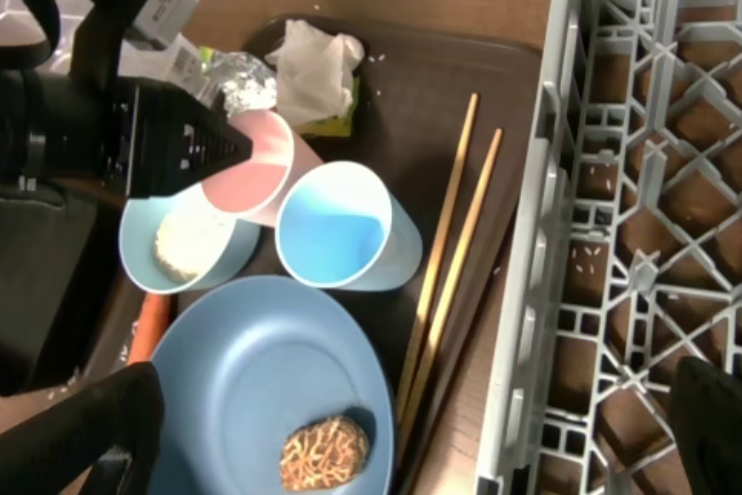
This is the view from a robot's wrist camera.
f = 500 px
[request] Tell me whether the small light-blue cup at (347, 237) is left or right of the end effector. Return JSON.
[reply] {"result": "left"}
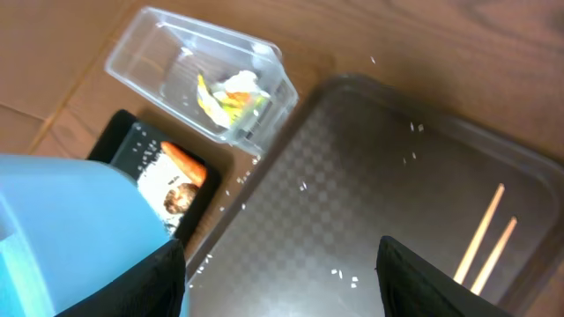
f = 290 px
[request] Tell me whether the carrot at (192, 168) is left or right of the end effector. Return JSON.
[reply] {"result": "left"}
